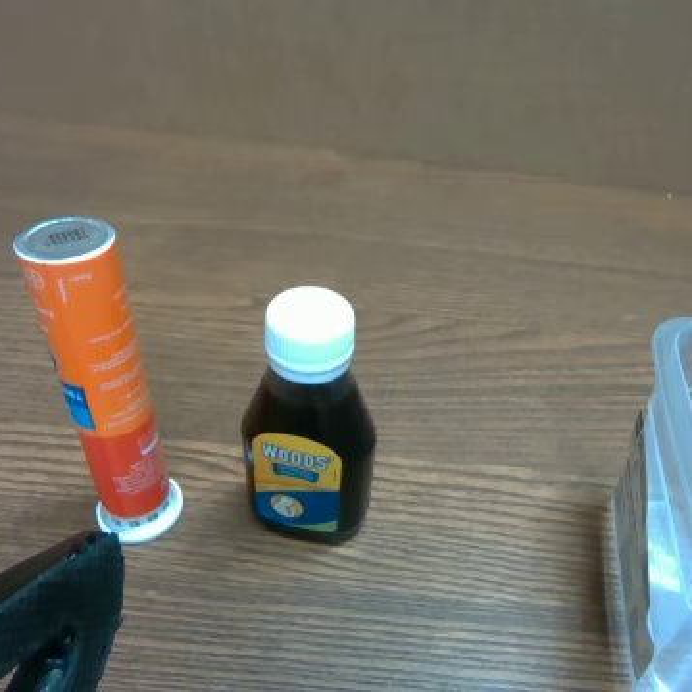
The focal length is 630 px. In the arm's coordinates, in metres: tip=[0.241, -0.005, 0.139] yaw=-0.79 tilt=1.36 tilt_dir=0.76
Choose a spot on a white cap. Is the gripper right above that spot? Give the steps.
White cap: pixel (308, 310)
Going straight down, the gripper lands: below the image
Offset right in the image: about -0.032 m
Offset up in the image: about 0.117 m
Image right, in the arm's axes = (cos(yaw), sin(yaw)) = (cos(-0.79), sin(-0.79)) = (0.704, -0.710)
Image up, in the arm's axes = (-sin(yaw), cos(yaw)) = (0.710, 0.704)
Move = offset right * image right + offset up * image up = -0.032 * (0.704, -0.710) + 0.117 * (0.710, 0.704) = (0.061, 0.105) m
Goal = tip + move = (0.241, -0.005) + (0.061, 0.105) = (0.302, 0.100) m
Distance to move = sqrt(0.061^2 + 0.105^2) = 0.121 m
Lined up (within 0.02 m)? 0.121 >= 0.02, so no
